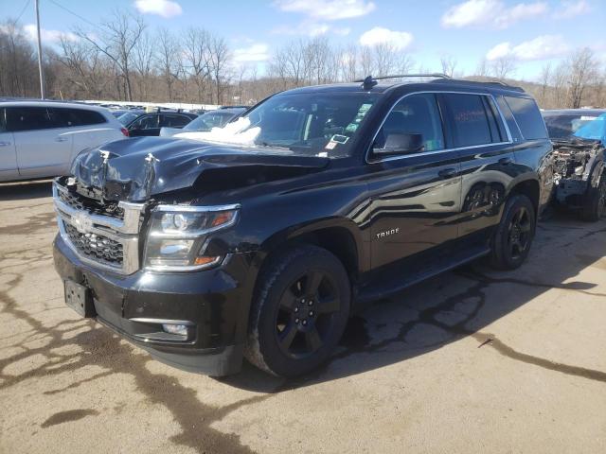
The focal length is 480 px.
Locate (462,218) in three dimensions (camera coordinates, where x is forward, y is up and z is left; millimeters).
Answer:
(4320, 81, -1430)

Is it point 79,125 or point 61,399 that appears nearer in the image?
point 61,399

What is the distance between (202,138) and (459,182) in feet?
7.26

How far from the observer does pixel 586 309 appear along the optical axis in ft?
14.3

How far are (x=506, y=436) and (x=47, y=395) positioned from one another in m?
2.68

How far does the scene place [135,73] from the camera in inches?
2474

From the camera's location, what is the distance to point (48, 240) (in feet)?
20.8

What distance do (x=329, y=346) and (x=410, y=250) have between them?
3.46ft

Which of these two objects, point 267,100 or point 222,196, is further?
point 267,100

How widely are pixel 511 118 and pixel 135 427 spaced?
4.60 m

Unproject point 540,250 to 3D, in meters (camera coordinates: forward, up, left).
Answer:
(6.27, -0.30, -3.09)

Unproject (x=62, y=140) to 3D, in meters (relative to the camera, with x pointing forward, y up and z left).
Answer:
(9.78, 1.76, 4.87)

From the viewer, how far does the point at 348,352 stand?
3.51 metres

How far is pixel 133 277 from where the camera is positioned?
8.61 ft

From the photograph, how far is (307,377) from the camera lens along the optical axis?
3176 mm

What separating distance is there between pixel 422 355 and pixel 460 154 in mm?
1788

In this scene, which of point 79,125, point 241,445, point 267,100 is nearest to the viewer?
point 241,445

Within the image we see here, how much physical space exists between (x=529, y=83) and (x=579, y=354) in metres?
56.2

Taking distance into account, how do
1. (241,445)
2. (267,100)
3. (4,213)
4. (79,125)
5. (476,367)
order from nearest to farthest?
(241,445), (476,367), (267,100), (4,213), (79,125)

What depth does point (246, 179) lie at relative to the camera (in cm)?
276

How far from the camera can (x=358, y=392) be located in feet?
9.87

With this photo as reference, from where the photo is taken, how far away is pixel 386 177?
11.4 ft

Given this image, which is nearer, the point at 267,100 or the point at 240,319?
the point at 240,319
